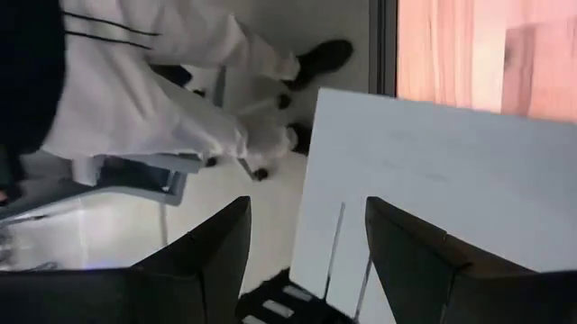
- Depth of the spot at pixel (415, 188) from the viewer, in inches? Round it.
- 8 inches
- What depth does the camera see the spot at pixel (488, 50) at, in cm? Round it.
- 18 centimetres
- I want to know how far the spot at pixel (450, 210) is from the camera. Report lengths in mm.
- 199 millimetres
